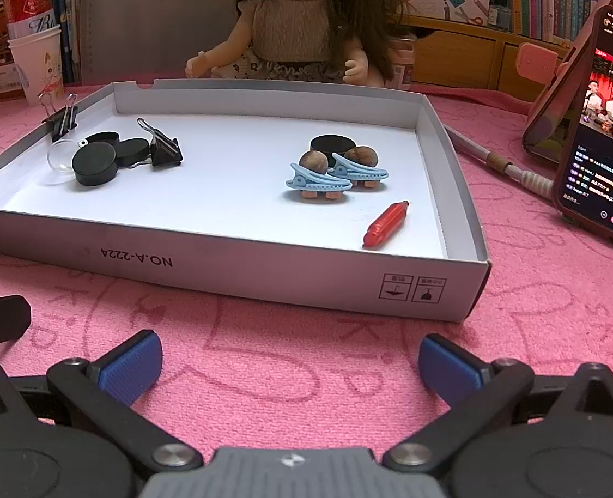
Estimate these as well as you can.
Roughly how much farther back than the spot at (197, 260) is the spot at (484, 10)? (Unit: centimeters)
23.0 centimetres.
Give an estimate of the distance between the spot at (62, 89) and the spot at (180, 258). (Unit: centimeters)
45.8 centimetres.
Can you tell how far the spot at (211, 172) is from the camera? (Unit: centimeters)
27.1 centimetres.
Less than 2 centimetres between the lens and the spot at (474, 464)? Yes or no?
No.
